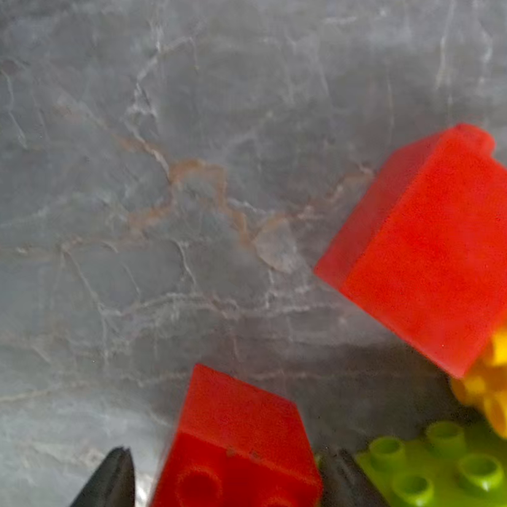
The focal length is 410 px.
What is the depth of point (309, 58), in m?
0.11
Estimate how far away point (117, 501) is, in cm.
8.4
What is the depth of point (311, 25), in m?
0.11
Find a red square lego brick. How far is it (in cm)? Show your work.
Location: (455, 227)
Edges: (384, 324), (500, 165)
Apparent size = √((500 - 384)² + (324 - 165)²) = 197 px
True size ≈ 3.8 cm
Depth = focal length × true size / apparent size = 410 × 3.8 / 197 = 7.9 cm
